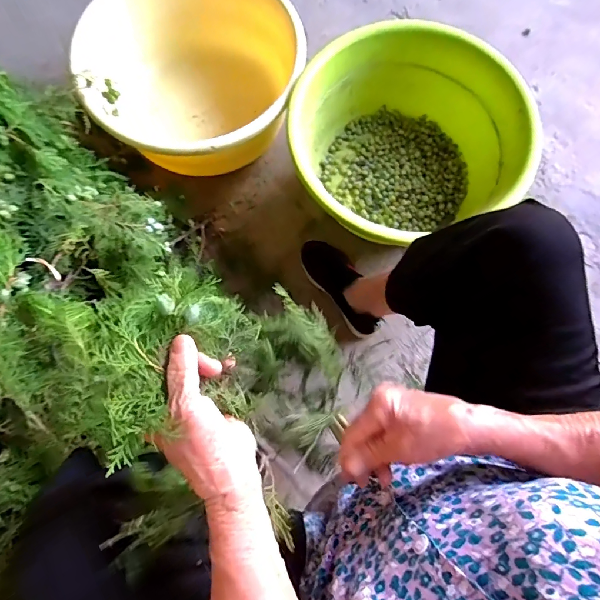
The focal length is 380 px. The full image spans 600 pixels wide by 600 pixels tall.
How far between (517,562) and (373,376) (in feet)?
0.796

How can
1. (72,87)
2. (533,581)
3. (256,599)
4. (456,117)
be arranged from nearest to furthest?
(533,581), (256,599), (72,87), (456,117)

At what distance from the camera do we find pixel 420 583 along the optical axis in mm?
262

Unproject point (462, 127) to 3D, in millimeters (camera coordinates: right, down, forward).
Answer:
(354, -376, 834)

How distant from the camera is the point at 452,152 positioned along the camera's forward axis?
2.815ft

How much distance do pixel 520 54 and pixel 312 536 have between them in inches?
45.10

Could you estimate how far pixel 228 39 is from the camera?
0.837 metres

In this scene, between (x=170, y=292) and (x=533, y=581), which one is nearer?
(x=533, y=581)

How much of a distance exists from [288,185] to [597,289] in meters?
0.712

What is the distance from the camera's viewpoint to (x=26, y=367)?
537 millimetres

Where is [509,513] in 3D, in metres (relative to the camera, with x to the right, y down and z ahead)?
(0.142, 0.145, 0.259)

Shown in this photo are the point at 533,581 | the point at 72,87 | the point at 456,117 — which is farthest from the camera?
the point at 456,117

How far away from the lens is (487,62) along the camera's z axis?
70.6 centimetres

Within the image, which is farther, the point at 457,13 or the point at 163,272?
the point at 457,13

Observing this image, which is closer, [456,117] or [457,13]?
[456,117]

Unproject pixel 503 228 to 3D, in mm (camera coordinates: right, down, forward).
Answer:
(212, -74, 398)

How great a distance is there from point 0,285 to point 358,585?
1.826 ft

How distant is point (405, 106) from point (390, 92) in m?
0.048

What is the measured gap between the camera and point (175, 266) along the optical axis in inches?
30.65

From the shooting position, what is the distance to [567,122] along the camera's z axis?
908mm

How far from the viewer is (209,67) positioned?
34.24 inches

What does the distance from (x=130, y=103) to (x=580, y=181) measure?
1.045 m

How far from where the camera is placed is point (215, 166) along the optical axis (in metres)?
0.715
